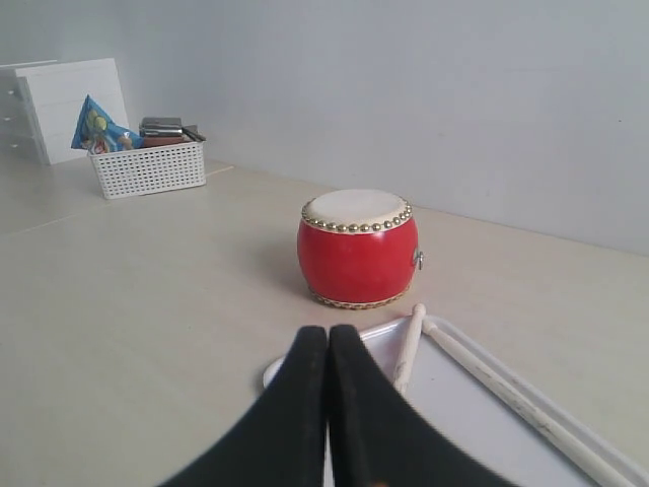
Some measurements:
Prompt: The whitish drumstick near (555, 433) stays where it is. Does the tray near (444, 395) need to be moved left or right to reach it?
Response: right

Prompt: quick one: does the drum near (359, 254) move right or left to get to the whitish drumstick near (555, 433)?
Response: right

Prompt: Going by the picture alone, is the tray near (444, 395) up or down from the drum near (359, 254)? One word.
Response: down

Prompt: Is the drum near (359, 254) narrow enough for a 0.3 m grip? Yes or no?
Response: yes

Prompt: In image coordinates, must the drum near (359, 254) move up or down to reach the whitish drumstick near (555, 433)?
Response: down

